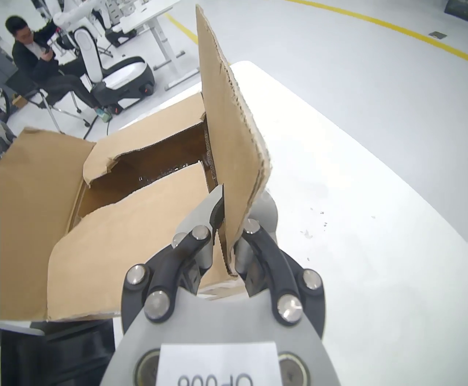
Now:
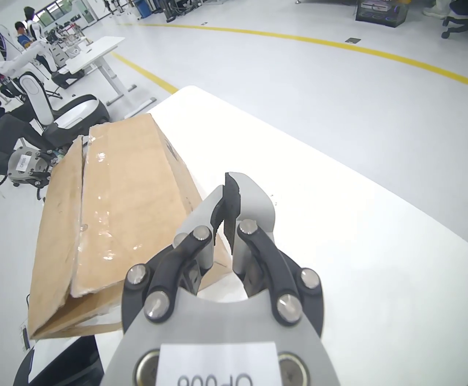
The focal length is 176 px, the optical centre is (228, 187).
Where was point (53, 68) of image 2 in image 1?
[107, 25]
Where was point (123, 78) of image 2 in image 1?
[173, 42]
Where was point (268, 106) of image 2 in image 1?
[323, 94]
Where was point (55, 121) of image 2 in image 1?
[104, 80]
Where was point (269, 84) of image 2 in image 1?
[329, 69]
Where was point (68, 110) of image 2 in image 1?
[116, 70]
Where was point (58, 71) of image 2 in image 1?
[112, 28]
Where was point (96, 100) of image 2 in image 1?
[144, 63]
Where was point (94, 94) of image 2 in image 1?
[142, 56]
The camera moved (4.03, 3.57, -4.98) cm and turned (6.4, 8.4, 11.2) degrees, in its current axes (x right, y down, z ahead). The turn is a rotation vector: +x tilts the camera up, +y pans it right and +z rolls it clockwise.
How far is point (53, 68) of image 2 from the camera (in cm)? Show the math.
Same point in image 1: (107, 25)
Lens distortion: too large to triangulate
Depth by eye ~ 299.2 cm
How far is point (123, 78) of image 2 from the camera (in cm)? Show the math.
Same point in image 1: (173, 42)
Lens distortion: too large to triangulate
Depth by eye ~ 255.7 cm
